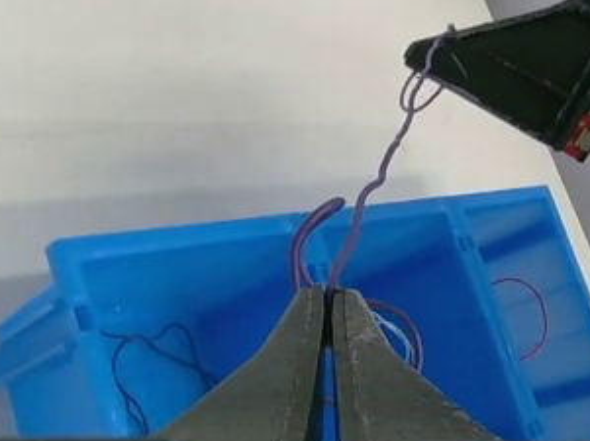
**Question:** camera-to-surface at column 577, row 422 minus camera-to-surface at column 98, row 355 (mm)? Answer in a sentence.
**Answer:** The gap is 310 millimetres.

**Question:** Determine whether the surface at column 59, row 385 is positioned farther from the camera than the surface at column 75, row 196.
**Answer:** no

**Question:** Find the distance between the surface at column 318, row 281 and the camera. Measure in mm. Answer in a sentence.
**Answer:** The surface at column 318, row 281 sits about 434 millimetres away.

